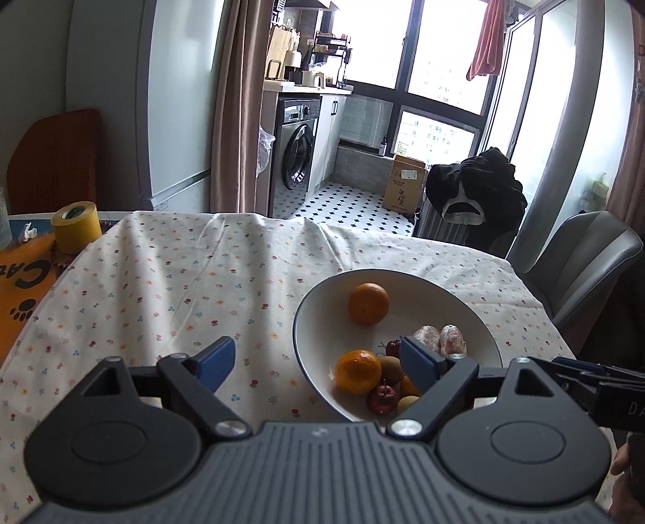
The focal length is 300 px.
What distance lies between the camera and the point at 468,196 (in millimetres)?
1072

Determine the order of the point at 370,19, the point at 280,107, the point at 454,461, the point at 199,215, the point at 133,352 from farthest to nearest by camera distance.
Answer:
the point at 370,19 → the point at 280,107 → the point at 199,215 → the point at 133,352 → the point at 454,461

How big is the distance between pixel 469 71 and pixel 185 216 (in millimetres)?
2187

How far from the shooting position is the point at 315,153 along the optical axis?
2147mm

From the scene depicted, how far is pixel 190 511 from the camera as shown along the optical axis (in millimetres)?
34

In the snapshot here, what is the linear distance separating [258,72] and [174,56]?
409mm

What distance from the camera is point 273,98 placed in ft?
4.352

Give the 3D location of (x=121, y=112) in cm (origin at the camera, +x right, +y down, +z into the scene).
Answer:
(-60.5, -48.0, 67.9)

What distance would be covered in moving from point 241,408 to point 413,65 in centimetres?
281.8

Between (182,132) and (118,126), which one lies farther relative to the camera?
(182,132)

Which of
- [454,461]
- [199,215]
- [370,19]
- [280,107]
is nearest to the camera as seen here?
[454,461]

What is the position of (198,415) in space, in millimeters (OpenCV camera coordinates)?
(-29, 36, 63)

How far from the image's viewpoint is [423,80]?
7.059 feet

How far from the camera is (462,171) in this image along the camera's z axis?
3.543 ft

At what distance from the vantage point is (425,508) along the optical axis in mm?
36

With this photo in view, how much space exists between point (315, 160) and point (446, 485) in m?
2.304

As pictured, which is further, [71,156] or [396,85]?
[396,85]

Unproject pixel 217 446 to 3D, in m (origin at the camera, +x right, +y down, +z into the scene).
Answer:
(-0.021, 0.037, 0.052)

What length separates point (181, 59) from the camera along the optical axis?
2.261ft

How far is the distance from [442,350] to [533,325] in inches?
8.59

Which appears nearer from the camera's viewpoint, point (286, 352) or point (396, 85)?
point (286, 352)

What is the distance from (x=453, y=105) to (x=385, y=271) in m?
2.585

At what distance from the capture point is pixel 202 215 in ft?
1.507
